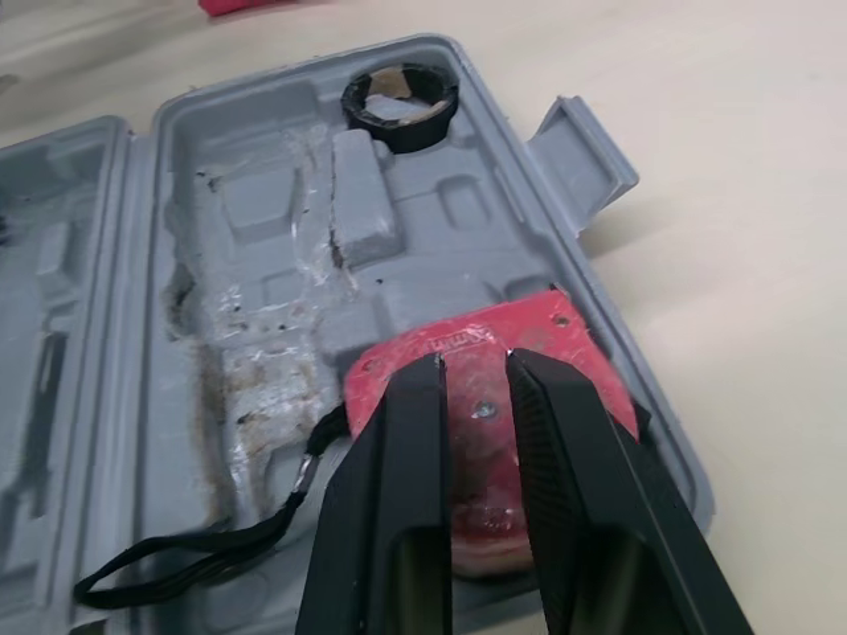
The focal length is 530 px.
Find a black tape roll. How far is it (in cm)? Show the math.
Pixel: (430, 85)
Opposite edges: (343, 108), (455, 108)
Size in pixels = 455 - 343 = 112 px
True size ≈ 4.3 cm
Depth = focal length · true size / size in pixels = 530 · 4.3 / 112 = 20.3 cm
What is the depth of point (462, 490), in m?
0.099
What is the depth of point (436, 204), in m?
0.172
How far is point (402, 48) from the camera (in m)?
0.215
